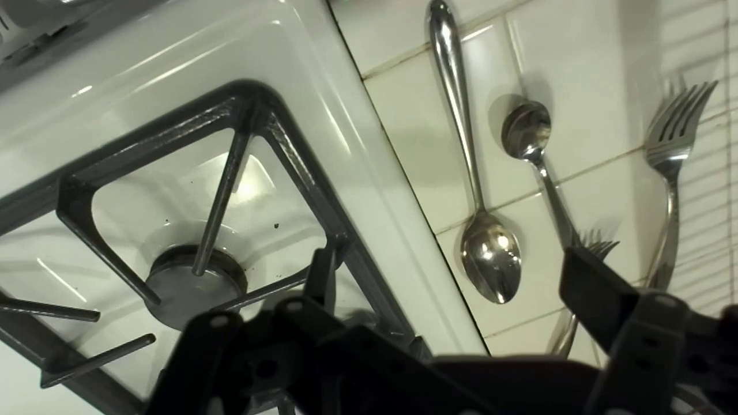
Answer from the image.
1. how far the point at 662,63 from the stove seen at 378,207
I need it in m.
0.18 meters
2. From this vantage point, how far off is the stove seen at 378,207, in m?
0.27 meters
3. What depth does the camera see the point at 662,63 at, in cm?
24 centimeters
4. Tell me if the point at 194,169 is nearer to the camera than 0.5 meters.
Yes
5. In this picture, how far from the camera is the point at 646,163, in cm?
27 centimeters
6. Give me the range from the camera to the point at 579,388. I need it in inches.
3 inches
